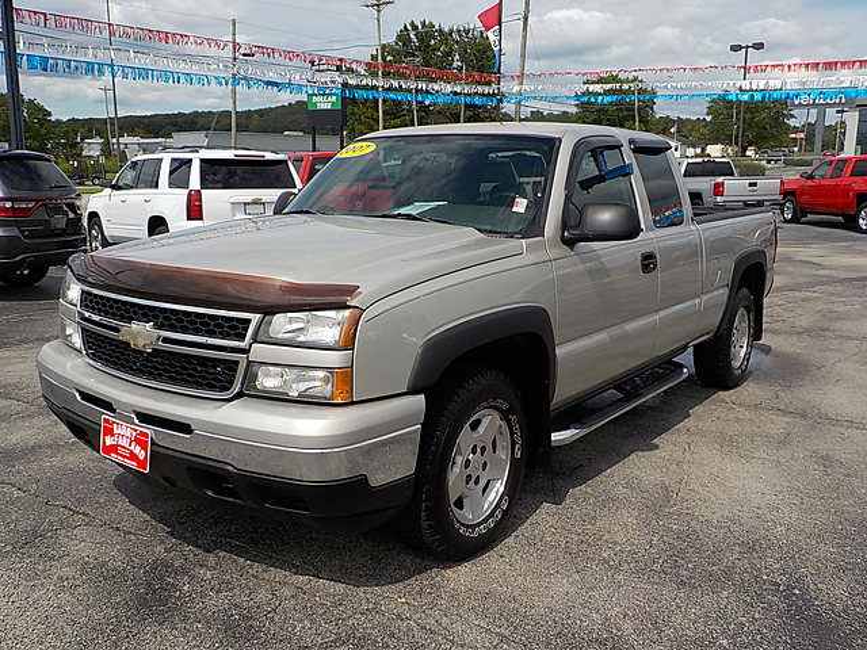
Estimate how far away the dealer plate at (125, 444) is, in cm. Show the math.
Endpoints: (99, 436), (151, 453)
Actual size ≈ 19.9 cm
Size in pixels = √((151 - 99)² + (453 - 436)²) = 55 px
Focal length ≈ 750 px
Distance from the camera = focal length × actual size / size in pixels = 750 × 19.9 / 55 = 271.4 cm
